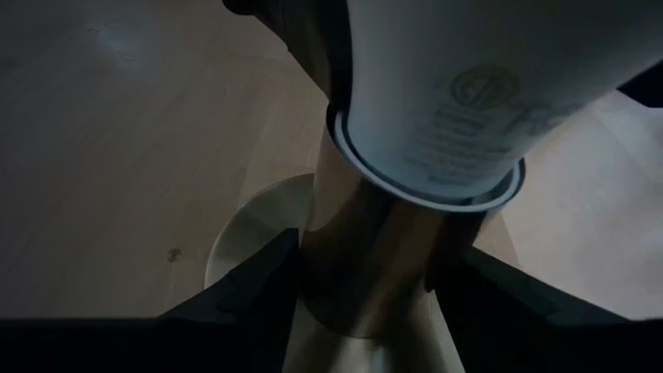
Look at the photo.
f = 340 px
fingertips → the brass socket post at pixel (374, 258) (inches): 1.3
